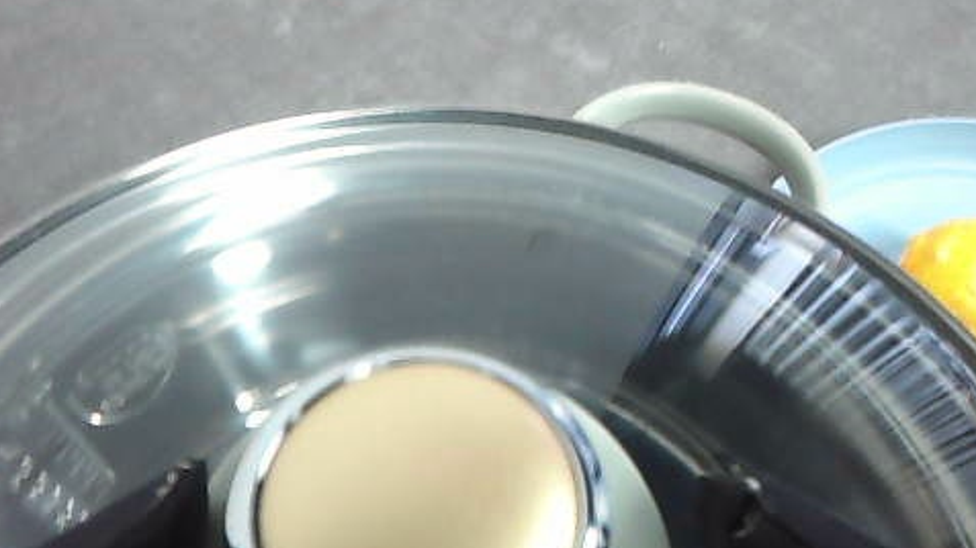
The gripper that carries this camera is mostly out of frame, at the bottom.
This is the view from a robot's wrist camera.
> Need depth of the lid seen at (129,336) from the camera.
About 20.4 cm
> how far do I still have to push forward to be even with the plate seen at (907,176)
About 25.9 cm
> The lid seen at (129,336): left or right of the hand?
Left
> How far is the plate seen at (907,176) displaced sideways from the gripper fingers?
Right 17.7 cm
